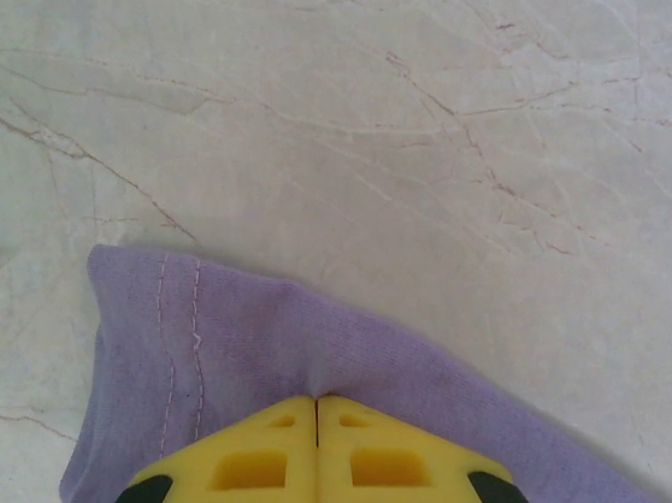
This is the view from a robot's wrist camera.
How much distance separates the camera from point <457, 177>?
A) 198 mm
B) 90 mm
B
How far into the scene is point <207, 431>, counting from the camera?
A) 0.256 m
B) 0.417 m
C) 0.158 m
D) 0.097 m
D
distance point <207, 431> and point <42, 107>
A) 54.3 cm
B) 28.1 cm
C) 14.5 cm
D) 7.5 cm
D
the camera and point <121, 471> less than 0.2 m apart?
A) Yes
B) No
A
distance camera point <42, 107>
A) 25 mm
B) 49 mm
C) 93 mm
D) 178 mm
C
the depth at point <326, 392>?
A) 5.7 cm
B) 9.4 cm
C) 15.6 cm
B
